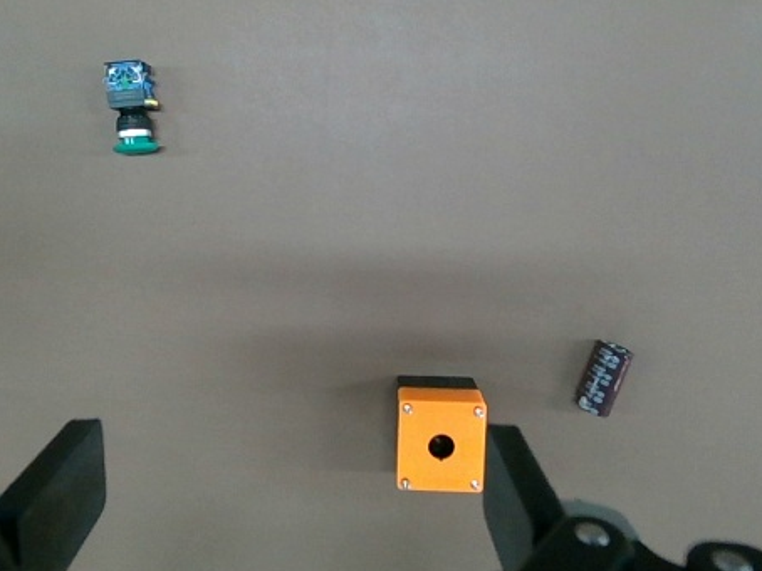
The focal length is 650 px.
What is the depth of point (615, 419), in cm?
59.6
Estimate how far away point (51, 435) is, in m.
0.622
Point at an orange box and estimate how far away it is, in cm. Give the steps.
Location: (442, 412)
Edge pixels: (439, 491), (443, 377)
Apparent size = sqrt((443 - 439)^2 + (491 - 377)^2) = 114 px
Physical size ≈ 9.5 cm
Distance = focal length * physical size / apparent size = 650 * 9.5 / 114 = 54.2 cm
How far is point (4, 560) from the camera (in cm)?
10.4
